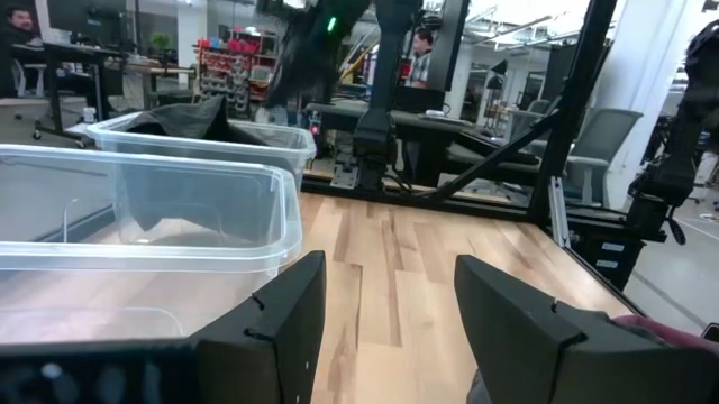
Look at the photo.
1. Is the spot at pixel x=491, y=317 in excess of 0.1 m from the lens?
no
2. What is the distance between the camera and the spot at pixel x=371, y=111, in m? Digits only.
0.715
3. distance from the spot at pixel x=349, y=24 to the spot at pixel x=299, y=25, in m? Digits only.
0.060
